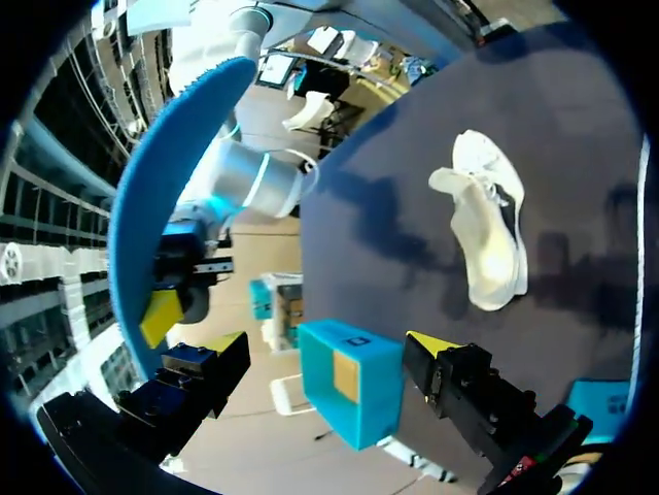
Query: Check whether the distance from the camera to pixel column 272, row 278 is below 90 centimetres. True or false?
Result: False.
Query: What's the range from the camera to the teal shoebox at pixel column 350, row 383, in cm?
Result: About 66.4 centimetres.
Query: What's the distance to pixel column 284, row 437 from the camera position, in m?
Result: The depth is 1.520 metres.
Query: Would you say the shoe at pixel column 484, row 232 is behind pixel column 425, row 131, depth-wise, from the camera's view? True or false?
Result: False.
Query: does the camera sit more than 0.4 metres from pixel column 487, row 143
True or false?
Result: False.
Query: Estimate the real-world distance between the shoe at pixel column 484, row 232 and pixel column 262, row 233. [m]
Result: The distance is about 2.271 metres.
